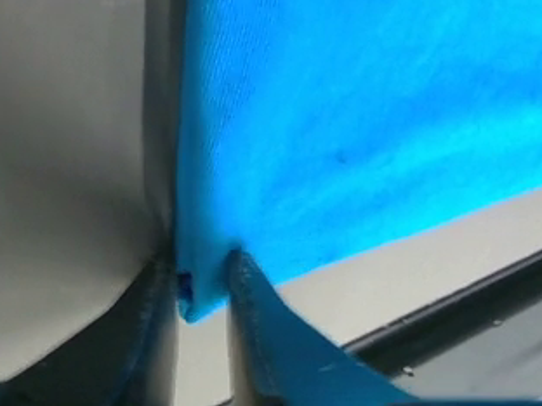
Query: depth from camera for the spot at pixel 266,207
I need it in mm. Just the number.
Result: 143
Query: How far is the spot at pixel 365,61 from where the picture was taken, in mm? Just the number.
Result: 135
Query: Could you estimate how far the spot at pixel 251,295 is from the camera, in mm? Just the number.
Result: 115
